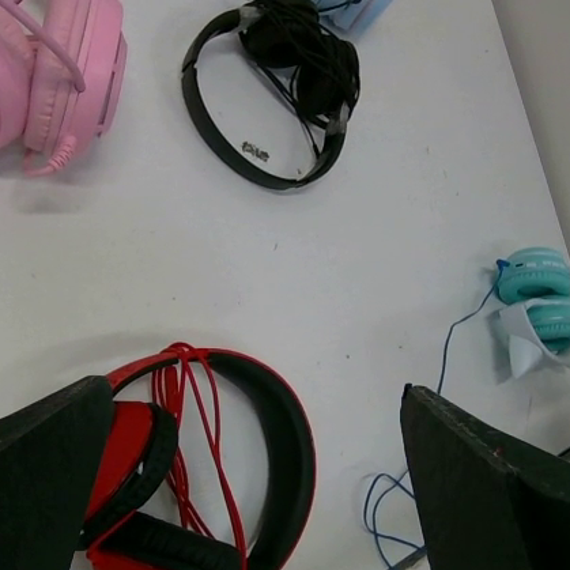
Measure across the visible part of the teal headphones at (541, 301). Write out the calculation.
Physical span ≈ 13.0 cm
Opposite edges: (523, 249), (559, 353)
Span in the image = √((559 - 523)² + (353 - 249)²) = 110 px
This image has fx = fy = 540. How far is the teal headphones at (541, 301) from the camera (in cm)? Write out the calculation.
Depth = focal length · physical span / span in the image = 540 · 13.0 / 110 = 63.8 cm
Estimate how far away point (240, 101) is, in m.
0.472
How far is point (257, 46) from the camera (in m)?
0.463
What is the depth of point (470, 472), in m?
0.098
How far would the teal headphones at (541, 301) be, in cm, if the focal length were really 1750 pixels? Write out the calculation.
Depth = focal length · physical span / span in the image = 1750 · 13.0 / 110 = 206.8 cm
